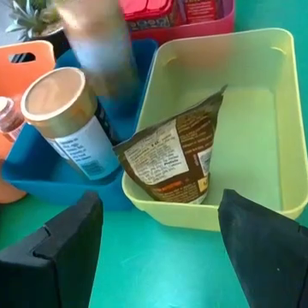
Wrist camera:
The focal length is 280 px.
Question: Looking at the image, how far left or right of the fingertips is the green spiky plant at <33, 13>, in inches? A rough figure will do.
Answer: left 6 inches

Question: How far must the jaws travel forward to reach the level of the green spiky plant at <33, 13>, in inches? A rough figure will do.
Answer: 14 inches

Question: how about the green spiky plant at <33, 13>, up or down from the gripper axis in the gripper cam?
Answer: up

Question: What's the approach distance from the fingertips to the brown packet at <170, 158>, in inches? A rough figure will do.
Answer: 4 inches

